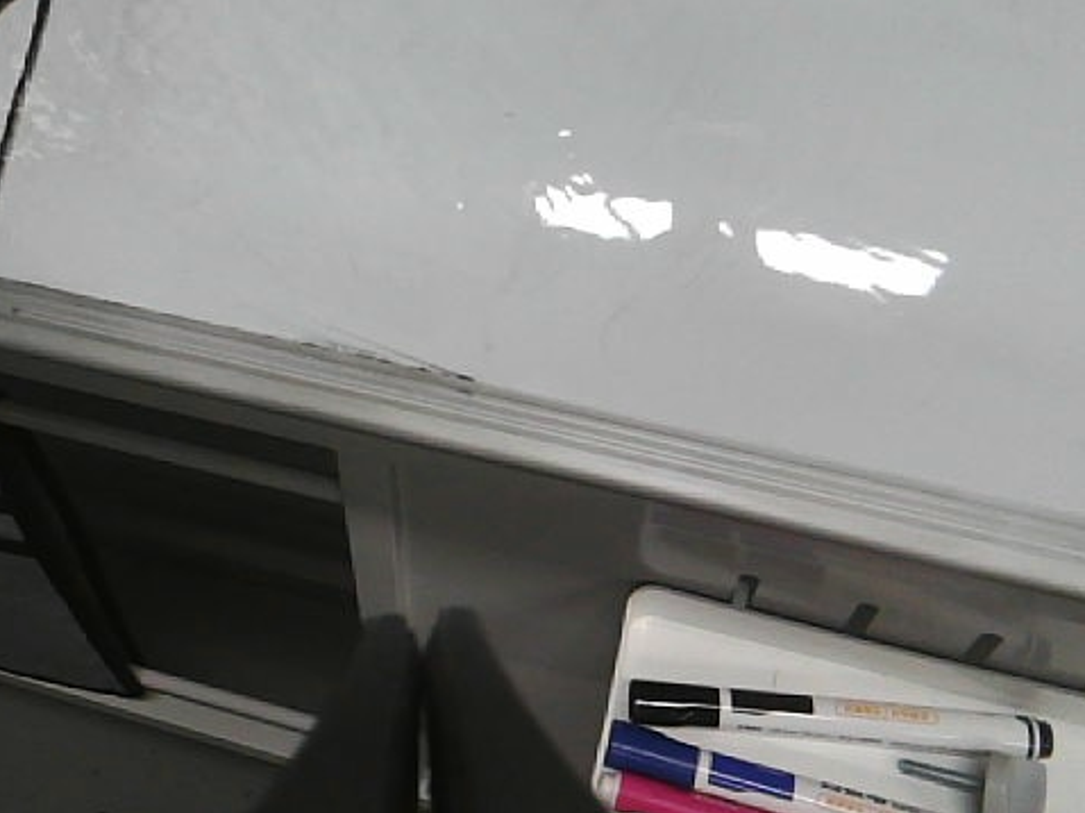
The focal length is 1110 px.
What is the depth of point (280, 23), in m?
0.29
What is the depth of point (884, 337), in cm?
26.8
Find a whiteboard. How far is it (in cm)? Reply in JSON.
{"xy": [747, 160], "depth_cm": 26.7}
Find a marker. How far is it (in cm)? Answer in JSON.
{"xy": [657, 700], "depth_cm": 40.2}
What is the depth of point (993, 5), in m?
0.25
